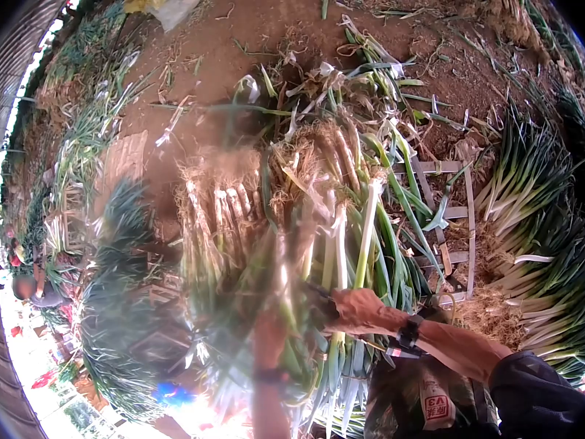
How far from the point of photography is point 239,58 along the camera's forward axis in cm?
106.6

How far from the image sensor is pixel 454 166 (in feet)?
2.154

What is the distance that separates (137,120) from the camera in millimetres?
1269

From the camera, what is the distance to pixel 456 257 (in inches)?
26.67

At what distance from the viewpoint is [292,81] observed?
102.0cm

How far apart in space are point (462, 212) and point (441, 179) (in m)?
0.296

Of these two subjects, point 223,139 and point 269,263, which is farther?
point 223,139

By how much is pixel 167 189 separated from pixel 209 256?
2.653 feet

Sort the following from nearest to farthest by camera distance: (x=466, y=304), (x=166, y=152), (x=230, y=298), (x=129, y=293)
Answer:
(x=230, y=298)
(x=466, y=304)
(x=129, y=293)
(x=166, y=152)

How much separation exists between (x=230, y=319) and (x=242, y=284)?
4.23 inches

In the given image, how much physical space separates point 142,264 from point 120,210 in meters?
0.456

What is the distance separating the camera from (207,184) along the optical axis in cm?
64.3

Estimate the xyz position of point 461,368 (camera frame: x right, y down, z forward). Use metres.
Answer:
(0.254, 0.219, 0.208)

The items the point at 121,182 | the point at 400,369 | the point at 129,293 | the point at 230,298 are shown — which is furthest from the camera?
the point at 121,182

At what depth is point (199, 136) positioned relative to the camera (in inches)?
44.74

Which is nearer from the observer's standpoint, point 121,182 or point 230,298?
point 230,298

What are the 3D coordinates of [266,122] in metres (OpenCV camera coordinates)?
(-0.130, -0.485, 1.044)

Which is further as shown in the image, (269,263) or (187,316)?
(187,316)

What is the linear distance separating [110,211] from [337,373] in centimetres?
170.4

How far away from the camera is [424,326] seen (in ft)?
0.957

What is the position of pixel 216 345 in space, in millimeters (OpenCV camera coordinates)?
(-221, 364, 557)

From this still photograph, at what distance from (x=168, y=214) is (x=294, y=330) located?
1.080m

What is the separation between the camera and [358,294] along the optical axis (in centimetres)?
40.3
